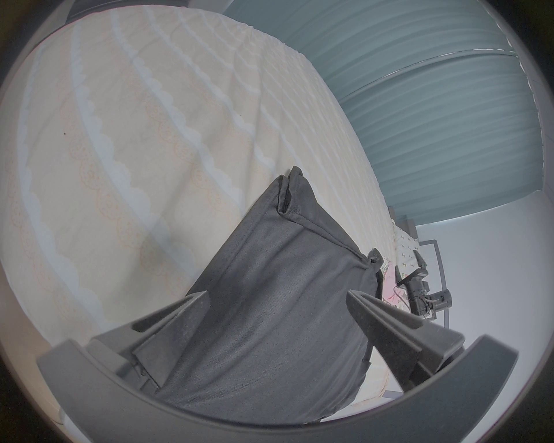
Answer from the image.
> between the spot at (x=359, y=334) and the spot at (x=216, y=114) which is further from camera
the spot at (x=359, y=334)
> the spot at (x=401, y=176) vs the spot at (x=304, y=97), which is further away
the spot at (x=401, y=176)
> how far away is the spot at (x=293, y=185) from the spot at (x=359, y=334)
around 0.412 meters
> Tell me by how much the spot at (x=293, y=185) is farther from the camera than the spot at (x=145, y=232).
around 0.121 meters
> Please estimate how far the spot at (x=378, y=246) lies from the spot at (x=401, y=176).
around 1.194 meters
